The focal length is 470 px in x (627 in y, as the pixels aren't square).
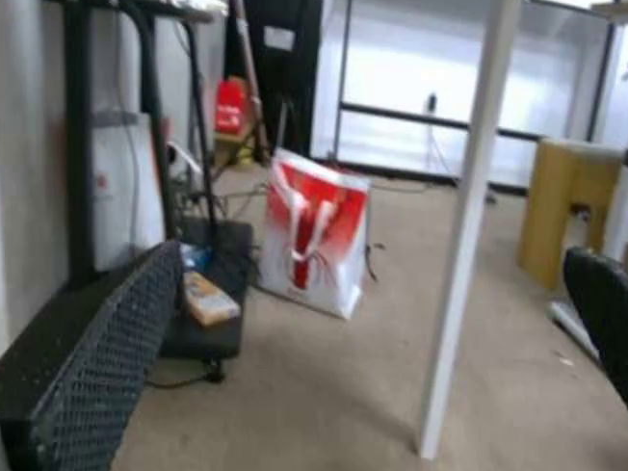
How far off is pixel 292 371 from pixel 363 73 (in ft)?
6.869

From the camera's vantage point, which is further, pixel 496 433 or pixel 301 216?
pixel 301 216

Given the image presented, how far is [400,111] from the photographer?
8.856 ft

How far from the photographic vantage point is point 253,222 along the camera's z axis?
188.6cm

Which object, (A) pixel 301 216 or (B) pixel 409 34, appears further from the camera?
(B) pixel 409 34

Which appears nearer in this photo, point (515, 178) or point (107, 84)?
point (107, 84)

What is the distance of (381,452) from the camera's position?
0.895 meters

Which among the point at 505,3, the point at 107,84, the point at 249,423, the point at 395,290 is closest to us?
the point at 505,3

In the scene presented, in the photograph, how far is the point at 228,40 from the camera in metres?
2.730

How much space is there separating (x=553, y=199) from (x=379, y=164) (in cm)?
136.8

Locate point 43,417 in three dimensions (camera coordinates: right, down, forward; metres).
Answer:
(-0.038, 0.019, 0.067)

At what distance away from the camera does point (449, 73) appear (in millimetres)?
2921

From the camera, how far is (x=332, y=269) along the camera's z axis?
129.7cm

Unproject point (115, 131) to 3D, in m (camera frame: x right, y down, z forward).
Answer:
(-0.429, -0.168, 1.031)

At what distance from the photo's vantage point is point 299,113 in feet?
8.992

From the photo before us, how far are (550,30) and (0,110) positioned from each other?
300.8 centimetres

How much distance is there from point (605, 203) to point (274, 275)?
125.9cm

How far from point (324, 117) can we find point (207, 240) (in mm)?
1626

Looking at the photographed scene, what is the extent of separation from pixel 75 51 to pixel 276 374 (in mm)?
637

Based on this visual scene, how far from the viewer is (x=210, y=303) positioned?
1067 millimetres

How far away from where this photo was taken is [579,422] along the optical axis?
1.050 m

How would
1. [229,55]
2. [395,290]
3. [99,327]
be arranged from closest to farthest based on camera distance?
[99,327]
[395,290]
[229,55]

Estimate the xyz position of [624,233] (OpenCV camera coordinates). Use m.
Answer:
(0.851, -0.004, 1.244)
